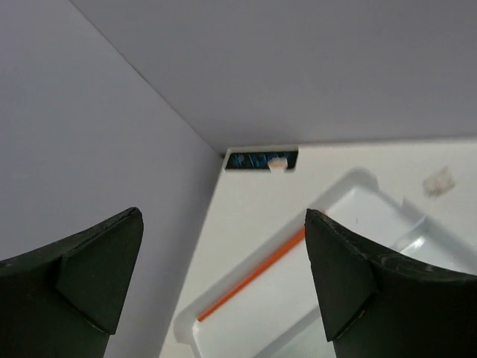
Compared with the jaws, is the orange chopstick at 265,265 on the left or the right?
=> Right
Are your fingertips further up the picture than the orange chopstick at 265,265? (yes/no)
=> Yes
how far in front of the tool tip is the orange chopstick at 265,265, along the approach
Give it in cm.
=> 5.2 centimeters
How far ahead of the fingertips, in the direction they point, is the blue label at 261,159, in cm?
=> 19.9 centimeters
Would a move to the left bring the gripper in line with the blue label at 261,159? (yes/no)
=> No
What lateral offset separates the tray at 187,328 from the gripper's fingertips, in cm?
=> Left 4.6 centimeters
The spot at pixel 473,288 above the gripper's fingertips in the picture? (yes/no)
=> No
